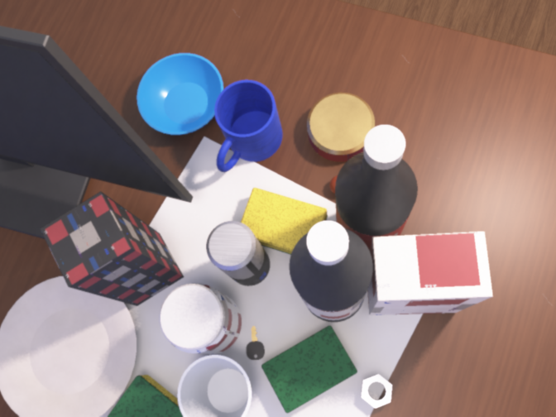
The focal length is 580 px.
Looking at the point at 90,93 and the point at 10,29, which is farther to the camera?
the point at 90,93

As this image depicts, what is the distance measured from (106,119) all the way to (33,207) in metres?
0.386

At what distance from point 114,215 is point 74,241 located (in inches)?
1.79

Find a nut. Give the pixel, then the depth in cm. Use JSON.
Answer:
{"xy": [386, 395], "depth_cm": 65.5}

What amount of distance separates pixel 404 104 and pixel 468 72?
0.309ft

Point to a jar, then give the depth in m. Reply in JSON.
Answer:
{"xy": [199, 319], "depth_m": 0.605}

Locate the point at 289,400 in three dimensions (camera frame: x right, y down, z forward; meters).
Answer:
(0.012, 0.217, 0.655)

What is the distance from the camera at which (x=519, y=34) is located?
162.3 centimetres

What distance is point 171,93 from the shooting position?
799 mm

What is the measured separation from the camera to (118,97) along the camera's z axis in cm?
81.1

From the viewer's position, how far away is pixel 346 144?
720 millimetres

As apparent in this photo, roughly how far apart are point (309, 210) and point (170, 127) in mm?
226

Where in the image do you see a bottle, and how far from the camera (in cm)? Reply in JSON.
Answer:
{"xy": [331, 271], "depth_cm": 46.1}

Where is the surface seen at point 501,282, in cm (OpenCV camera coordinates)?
(26.4, 8.8, 69.2)

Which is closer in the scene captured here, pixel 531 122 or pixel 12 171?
pixel 531 122

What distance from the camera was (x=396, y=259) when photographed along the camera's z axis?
21.23 inches

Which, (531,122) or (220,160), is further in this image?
(531,122)

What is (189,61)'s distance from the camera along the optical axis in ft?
2.577

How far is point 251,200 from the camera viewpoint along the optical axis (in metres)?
0.714

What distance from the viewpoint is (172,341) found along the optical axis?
60.2cm
